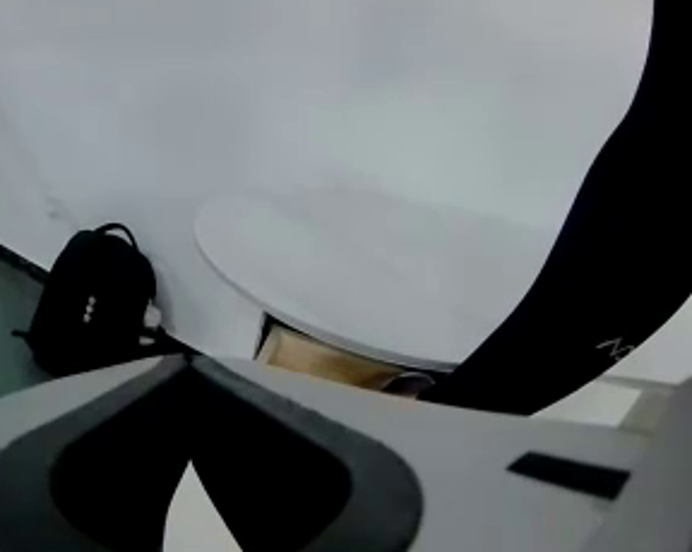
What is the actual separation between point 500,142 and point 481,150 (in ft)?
0.15

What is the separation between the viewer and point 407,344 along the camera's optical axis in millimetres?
329

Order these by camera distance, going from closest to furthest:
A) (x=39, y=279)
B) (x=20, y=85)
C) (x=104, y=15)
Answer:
(x=104, y=15) → (x=20, y=85) → (x=39, y=279)

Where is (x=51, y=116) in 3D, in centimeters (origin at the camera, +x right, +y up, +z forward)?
(-101.0, 54.1, 89.8)

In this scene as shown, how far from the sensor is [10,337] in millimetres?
963

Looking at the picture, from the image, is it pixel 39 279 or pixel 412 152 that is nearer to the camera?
pixel 412 152

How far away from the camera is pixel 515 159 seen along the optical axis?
81.7cm

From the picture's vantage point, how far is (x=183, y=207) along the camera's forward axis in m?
0.97

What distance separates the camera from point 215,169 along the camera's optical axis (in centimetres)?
91.1

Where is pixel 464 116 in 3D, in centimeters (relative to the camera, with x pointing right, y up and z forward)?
(28.0, 33.2, 79.2)

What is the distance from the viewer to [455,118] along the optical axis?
0.80 m

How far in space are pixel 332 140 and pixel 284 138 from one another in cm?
12.1

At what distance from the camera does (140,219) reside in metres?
1.01

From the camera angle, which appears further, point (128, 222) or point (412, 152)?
point (128, 222)

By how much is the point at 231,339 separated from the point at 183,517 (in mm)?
674

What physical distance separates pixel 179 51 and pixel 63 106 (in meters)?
0.53

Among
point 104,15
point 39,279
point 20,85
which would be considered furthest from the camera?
point 39,279

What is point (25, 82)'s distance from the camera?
847 mm

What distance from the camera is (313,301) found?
35.4cm

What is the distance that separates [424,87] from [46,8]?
1276 mm

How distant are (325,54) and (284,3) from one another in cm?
16.5

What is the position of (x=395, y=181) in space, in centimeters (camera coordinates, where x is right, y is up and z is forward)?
(12.1, 21.6, 87.2)

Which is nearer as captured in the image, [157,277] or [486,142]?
[486,142]
